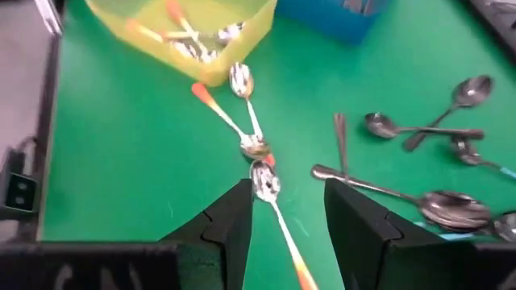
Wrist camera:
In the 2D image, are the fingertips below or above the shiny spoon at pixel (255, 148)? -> The fingertips appear below the shiny spoon at pixel (255, 148) in the 2D image.
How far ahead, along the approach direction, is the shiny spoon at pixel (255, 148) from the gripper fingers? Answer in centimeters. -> Roughly 22.9 centimeters ahead of the tips.
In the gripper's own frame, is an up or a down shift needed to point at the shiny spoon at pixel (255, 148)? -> You'd move down.
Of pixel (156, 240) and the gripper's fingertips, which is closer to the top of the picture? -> The gripper's fingertips are nearer the top of the picture than pixel (156, 240).
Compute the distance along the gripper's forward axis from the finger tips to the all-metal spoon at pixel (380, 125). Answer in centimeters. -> 25.1 centimeters more.
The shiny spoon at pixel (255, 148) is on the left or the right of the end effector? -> The answer is left.
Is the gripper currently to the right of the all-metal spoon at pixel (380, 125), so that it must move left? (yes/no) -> No
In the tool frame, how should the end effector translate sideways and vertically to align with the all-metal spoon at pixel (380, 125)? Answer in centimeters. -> It's 15.5 centimeters right and 4.4 centimeters down.
